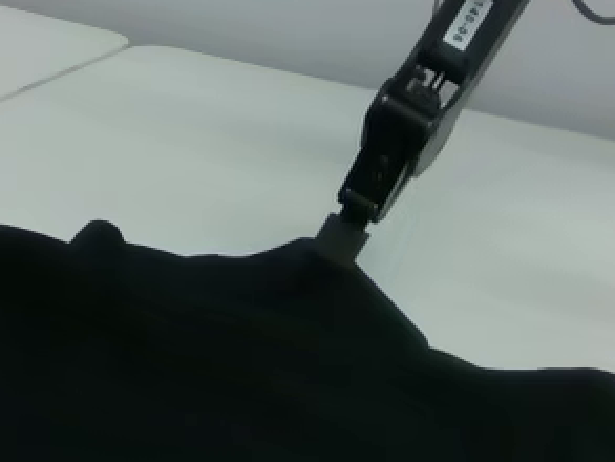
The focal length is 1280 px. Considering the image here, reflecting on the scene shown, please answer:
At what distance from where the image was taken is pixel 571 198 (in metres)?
0.713

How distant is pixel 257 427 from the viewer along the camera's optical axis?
429 mm

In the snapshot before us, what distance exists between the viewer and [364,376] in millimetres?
469

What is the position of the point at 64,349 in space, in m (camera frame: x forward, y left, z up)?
(0.456, 0.088, -0.043)

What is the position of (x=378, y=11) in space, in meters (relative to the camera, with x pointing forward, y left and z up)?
(0.848, -0.046, 0.143)

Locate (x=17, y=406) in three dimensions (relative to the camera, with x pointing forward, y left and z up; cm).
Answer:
(41.9, 9.6, -5.9)

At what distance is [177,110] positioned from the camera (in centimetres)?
75.6

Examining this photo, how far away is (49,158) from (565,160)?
0.308 meters

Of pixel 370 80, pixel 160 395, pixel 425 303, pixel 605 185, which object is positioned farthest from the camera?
pixel 370 80

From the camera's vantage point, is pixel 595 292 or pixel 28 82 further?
pixel 28 82

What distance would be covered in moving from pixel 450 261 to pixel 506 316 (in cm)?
5.6

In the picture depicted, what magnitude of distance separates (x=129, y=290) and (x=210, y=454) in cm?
10.3

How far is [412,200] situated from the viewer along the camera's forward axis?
0.673 m

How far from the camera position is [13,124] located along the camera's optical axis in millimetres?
685

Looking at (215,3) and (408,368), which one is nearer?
(408,368)

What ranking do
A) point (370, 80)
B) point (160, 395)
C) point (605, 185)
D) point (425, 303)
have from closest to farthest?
point (160, 395)
point (425, 303)
point (605, 185)
point (370, 80)

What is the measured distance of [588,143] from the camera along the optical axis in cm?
81.2

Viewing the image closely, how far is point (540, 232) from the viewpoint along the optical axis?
0.657 metres

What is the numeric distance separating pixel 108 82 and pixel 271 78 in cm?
11.8

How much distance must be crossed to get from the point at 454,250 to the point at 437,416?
0.174 meters

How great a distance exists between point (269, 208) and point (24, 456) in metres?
0.260

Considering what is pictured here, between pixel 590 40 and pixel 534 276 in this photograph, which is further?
pixel 590 40

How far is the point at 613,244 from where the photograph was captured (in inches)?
25.85
